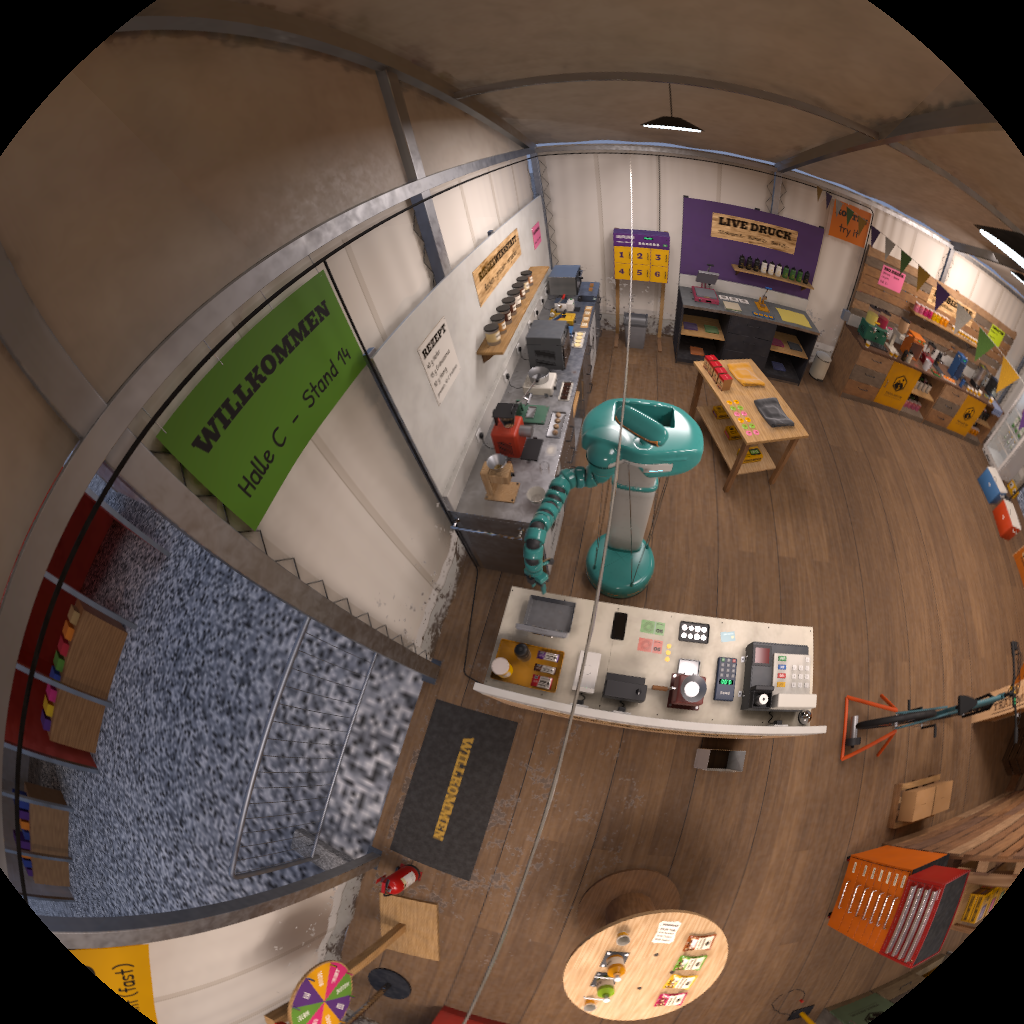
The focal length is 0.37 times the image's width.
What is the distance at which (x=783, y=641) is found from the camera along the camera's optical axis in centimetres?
159.8

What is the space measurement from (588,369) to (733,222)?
2660 mm

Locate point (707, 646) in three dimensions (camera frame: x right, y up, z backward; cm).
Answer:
(101.9, -70.1, -169.2)

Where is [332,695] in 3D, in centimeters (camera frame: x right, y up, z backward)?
(-155.8, -159.2, -273.8)

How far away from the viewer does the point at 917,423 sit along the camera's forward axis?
10.270 ft

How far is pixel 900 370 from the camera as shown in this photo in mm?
2773

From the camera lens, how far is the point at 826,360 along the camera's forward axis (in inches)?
138.09

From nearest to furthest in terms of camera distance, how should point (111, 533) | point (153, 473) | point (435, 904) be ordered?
point (153, 473)
point (435, 904)
point (111, 533)

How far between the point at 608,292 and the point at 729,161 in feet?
8.12

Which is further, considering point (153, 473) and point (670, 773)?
point (670, 773)

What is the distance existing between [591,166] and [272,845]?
7655 millimetres

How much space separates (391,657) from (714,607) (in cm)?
238.7

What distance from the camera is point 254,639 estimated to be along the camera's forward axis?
10.257ft

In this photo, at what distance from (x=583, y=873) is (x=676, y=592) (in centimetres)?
227.0

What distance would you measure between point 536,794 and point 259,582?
2245mm

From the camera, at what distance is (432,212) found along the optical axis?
163.9cm

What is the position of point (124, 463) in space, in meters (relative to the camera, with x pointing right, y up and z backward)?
(-0.911, 0.114, -0.540)

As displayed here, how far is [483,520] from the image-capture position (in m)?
2.42

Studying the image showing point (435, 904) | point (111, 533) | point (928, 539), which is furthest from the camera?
point (111, 533)

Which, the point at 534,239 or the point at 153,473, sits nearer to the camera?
the point at 153,473

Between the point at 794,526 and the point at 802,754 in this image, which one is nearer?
the point at 802,754

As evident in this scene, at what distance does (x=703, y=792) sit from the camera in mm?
1869

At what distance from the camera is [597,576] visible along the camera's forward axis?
9.002ft
